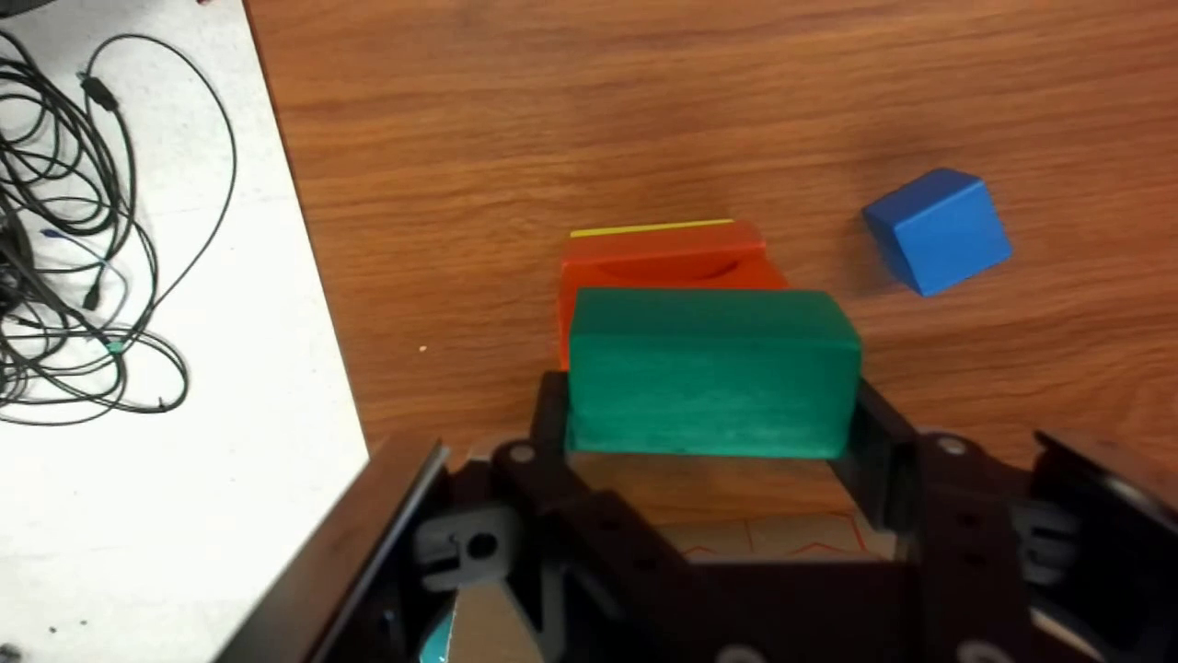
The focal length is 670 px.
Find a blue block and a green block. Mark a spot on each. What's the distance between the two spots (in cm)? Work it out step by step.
Blue block: pixel (934, 224), depth: about 22.0 cm
Green block: pixel (713, 371), depth: about 14.2 cm
Difference across the image: about 9.7 cm
Depth difference = 22.0 - 14.2 = 7.8 cm
Distance = sqrt(difference across the image^2 + depth difference^2) = sqrt(9.7^2 + 7.8^2) = 12.4 cm
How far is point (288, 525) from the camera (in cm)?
124.5
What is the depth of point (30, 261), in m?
1.064
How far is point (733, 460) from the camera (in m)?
0.290
